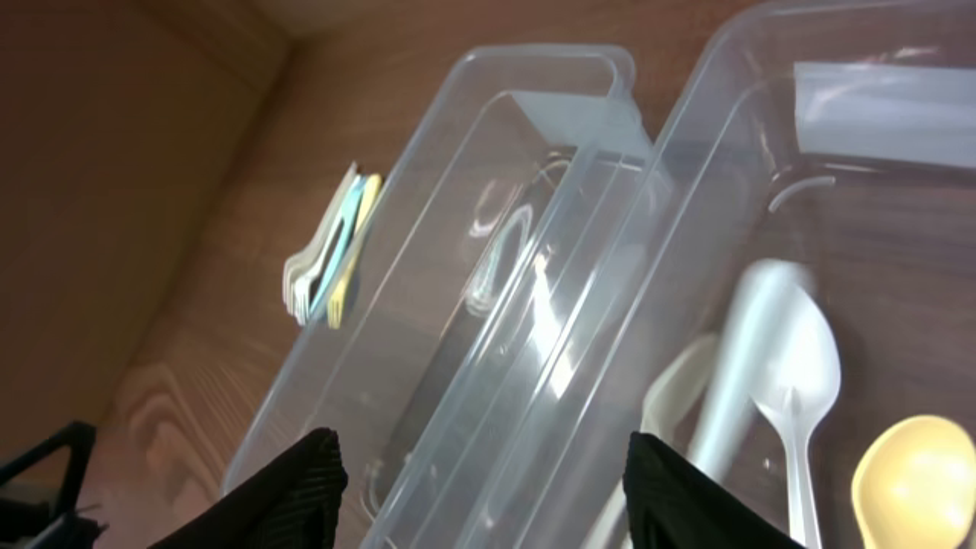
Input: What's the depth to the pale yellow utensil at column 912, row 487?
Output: 17.8 cm
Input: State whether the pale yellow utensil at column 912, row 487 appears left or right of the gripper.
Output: right
